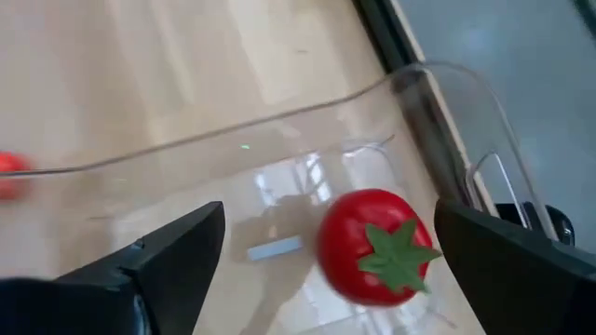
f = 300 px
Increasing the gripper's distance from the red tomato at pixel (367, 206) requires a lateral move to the left.
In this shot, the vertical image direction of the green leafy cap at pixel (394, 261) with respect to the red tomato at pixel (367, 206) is down.
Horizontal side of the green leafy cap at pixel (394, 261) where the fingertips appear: left
